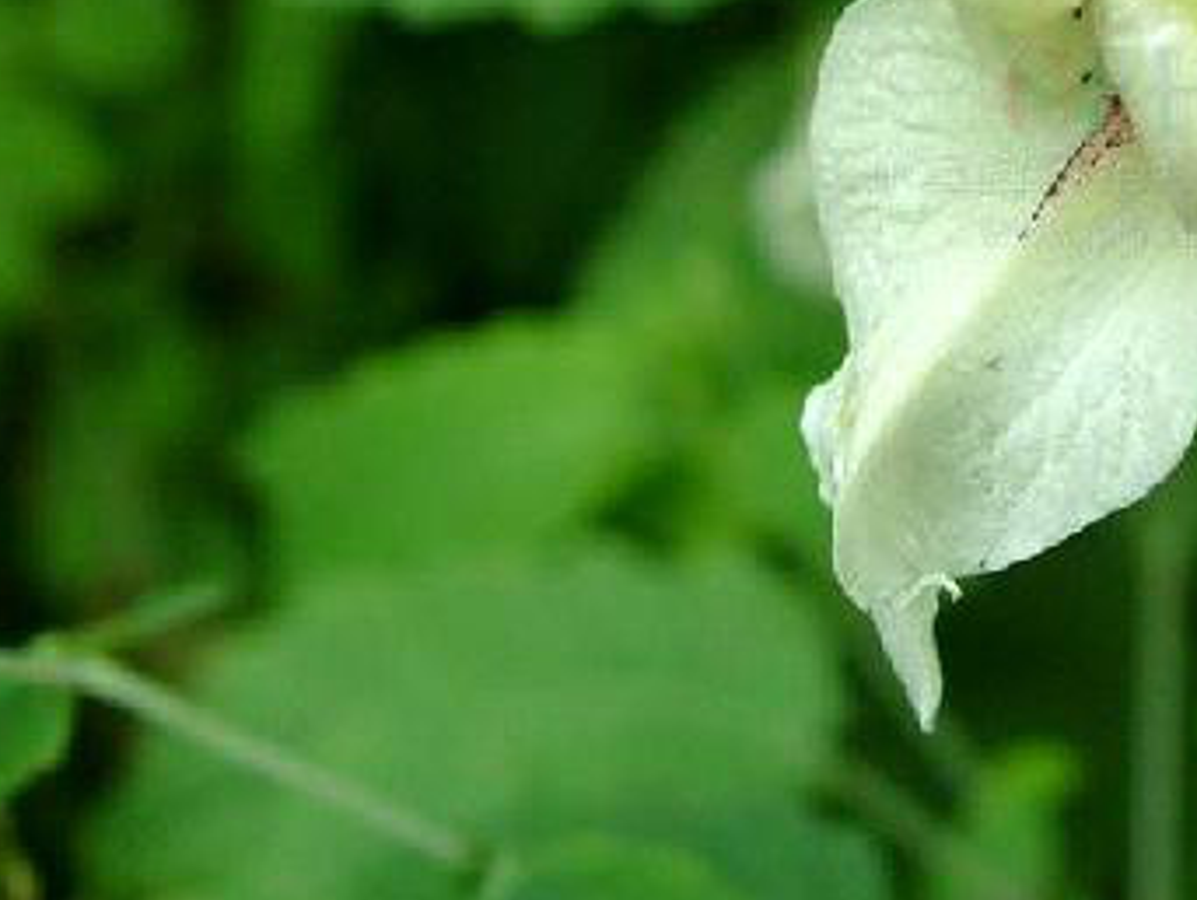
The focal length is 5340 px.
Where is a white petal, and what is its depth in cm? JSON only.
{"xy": [995, 306], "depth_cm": 11.7}
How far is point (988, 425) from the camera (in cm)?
11.6
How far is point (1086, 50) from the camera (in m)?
0.120
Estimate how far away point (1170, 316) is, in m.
0.117
